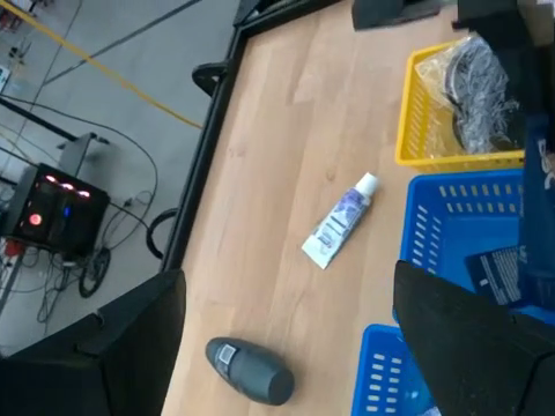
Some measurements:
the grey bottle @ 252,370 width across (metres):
0.044
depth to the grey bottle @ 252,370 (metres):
0.328
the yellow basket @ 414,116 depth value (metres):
0.317
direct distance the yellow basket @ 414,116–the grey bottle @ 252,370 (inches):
10.3
